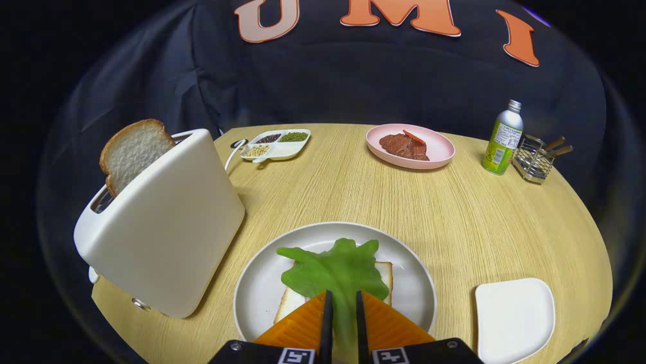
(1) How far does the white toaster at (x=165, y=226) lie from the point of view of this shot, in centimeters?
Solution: Approximately 16.4 cm.
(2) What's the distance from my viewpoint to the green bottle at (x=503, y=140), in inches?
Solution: Approximately 12.4 in.
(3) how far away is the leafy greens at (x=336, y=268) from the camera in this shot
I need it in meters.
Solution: Approximately 0.160 m.
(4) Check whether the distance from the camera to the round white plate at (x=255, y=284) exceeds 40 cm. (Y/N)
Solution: N.
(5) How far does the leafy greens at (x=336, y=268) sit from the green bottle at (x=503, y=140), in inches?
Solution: Approximately 17.5 in.
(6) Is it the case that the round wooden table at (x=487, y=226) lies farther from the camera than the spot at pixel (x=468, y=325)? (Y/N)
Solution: Y.
